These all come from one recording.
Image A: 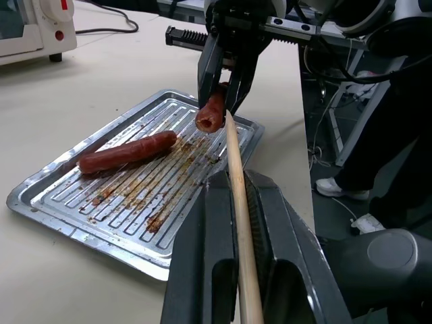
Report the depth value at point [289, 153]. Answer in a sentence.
I'd estimate 275 millimeters.
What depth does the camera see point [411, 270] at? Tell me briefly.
Roughly 310 millimeters.
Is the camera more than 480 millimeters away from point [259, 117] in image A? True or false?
False.
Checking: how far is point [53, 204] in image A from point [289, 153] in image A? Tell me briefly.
Close to 214 millimeters.
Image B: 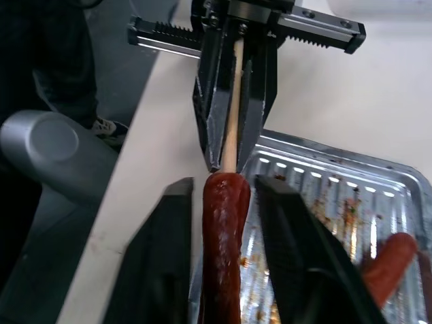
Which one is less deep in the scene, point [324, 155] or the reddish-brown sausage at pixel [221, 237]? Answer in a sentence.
That would be the reddish-brown sausage at pixel [221, 237].
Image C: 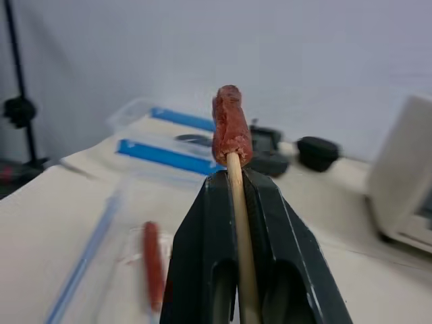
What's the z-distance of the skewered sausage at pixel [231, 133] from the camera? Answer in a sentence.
The depth is 114 millimeters.
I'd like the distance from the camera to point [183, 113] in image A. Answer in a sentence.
Its depth is about 310 millimeters.
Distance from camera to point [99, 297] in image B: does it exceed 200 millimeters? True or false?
False.
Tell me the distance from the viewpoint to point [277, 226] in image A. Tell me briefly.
Depth: 64 millimeters.
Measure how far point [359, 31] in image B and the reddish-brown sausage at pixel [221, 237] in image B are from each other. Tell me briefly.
Just about 120 millimeters.
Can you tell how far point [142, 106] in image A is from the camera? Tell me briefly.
About 297 millimeters.
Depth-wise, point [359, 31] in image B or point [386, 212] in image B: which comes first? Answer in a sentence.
Point [359, 31] in image B is closer to the camera.
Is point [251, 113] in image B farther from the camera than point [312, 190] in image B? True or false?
False.
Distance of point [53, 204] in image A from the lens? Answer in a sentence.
The camera is 181 millimeters from point [53, 204] in image A.
